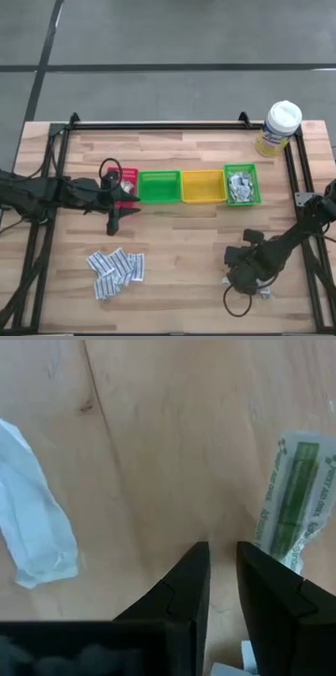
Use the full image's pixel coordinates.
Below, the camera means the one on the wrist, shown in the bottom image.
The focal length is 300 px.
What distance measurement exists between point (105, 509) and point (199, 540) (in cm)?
3.3

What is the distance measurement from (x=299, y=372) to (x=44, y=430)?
83 millimetres

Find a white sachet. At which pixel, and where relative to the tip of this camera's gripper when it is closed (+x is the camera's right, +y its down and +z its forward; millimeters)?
[22,508], offset (-68, -17, -6)

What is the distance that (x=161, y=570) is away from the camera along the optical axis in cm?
10.8

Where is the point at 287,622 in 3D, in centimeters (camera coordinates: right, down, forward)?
(2.5, 2.3, 6.0)

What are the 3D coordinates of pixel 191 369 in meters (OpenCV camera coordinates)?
(0.008, -0.043, 0.093)

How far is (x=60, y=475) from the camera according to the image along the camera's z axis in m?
0.101

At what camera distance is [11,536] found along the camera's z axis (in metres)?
0.104

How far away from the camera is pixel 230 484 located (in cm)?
10.1

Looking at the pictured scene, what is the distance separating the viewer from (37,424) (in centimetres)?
9.8

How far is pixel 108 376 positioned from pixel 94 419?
14 millimetres

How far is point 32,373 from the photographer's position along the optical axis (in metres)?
0.094

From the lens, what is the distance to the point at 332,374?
93 mm

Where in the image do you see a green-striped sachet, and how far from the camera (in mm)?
(303, 494), 98 mm

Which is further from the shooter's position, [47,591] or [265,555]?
[47,591]

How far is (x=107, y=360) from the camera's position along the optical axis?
3.66 inches

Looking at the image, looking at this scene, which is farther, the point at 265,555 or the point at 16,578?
the point at 16,578

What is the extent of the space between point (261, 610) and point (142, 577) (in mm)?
46
